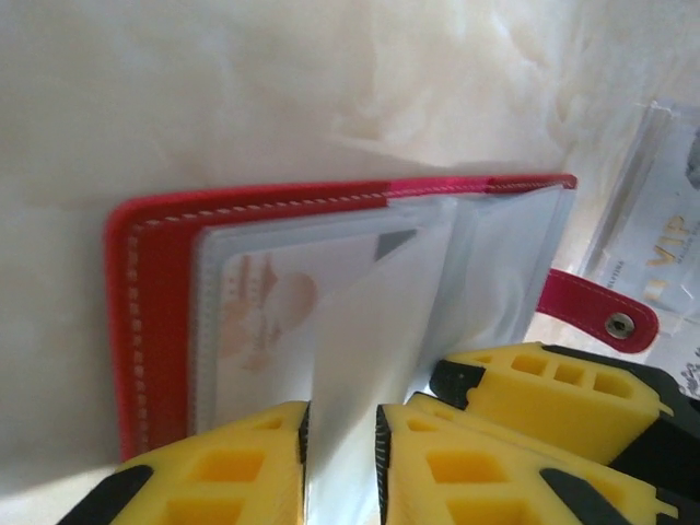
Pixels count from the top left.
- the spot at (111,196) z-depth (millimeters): 64
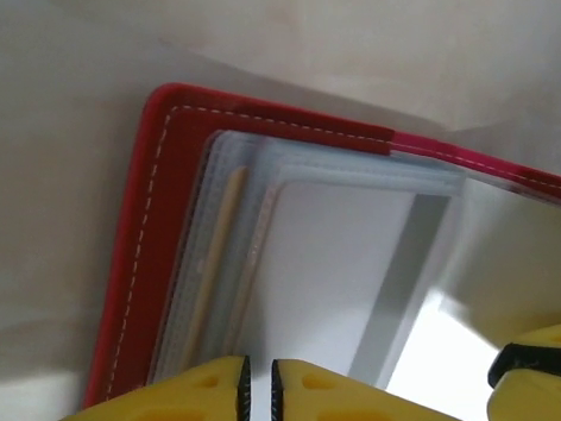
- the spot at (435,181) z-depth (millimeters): 113
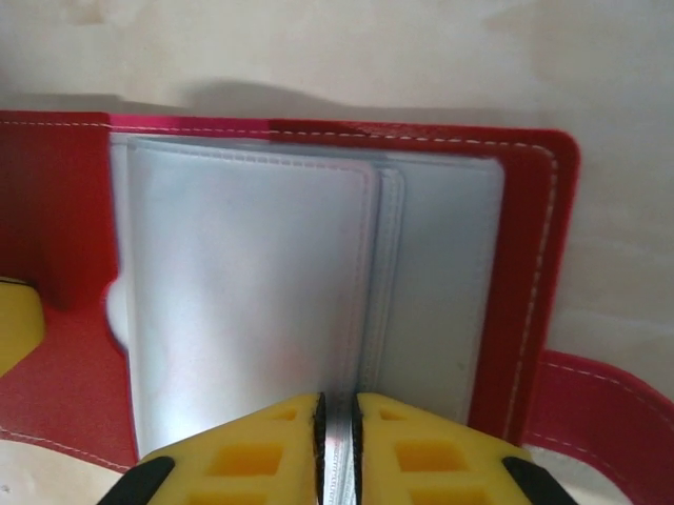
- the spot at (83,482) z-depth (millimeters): 143
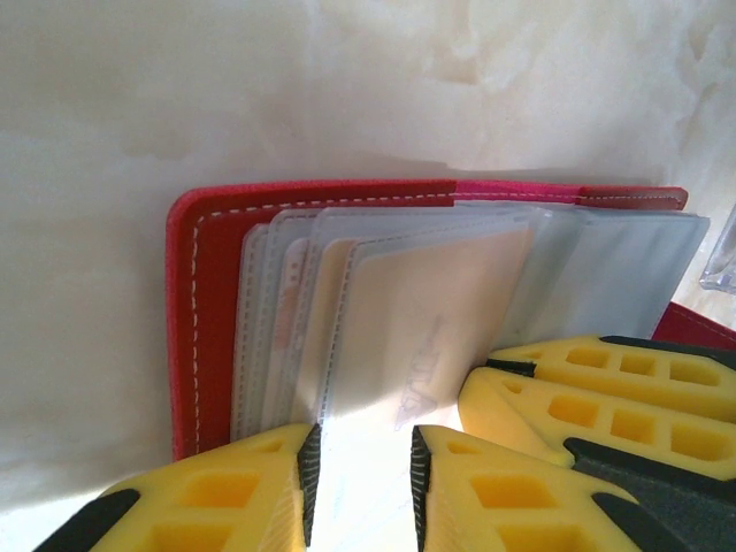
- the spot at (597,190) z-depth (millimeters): 122
